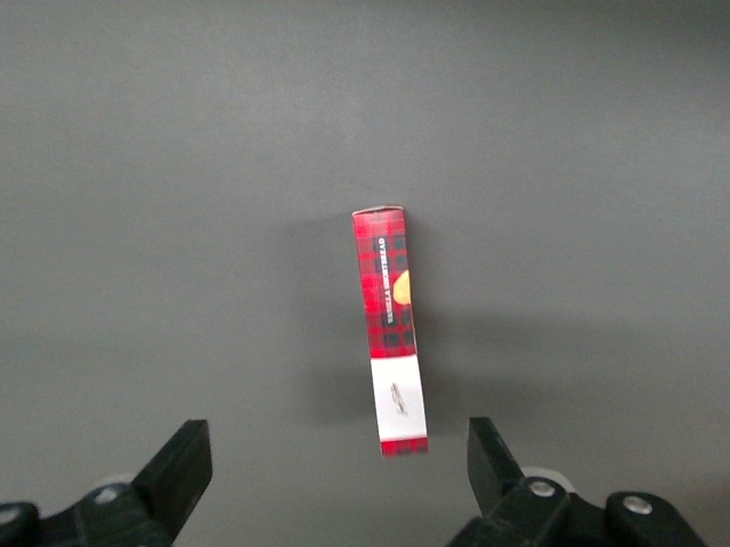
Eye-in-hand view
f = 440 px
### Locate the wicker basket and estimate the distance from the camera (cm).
Can't see any wicker basket

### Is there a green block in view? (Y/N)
N

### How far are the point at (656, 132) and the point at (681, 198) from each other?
7.0 cm

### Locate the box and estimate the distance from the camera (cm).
(391, 329), 36.4 cm

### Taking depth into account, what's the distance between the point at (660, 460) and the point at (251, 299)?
47.6 cm

